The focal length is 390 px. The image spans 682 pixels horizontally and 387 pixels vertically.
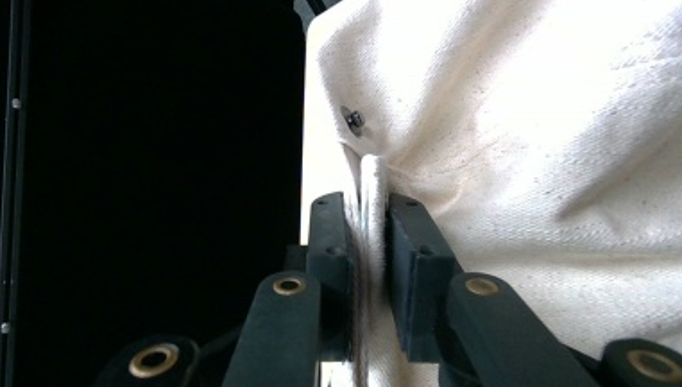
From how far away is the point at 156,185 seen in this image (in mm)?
1042

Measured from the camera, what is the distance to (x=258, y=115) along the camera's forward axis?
4.012 ft

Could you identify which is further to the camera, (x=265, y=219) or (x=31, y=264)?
(x=265, y=219)

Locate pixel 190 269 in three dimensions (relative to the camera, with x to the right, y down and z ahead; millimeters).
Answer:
(-428, 217, 1091)

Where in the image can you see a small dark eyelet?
(353, 120)

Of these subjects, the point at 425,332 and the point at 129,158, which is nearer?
the point at 425,332

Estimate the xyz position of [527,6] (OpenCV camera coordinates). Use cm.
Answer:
(6.8, -6.8, 14.4)

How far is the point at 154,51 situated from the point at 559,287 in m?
1.163

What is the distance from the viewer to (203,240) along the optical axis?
3.647 ft

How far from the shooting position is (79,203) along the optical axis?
0.938 meters

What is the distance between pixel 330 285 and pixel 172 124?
1.113m

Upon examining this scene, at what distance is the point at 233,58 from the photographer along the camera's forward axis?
1183 millimetres

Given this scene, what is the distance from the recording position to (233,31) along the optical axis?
1.189 meters

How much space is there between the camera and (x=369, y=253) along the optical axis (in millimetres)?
95

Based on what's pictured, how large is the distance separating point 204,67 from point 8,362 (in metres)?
0.882

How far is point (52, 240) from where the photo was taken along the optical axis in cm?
90.6

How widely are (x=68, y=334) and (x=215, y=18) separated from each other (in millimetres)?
944

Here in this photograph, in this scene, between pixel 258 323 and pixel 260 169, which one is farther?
pixel 260 169
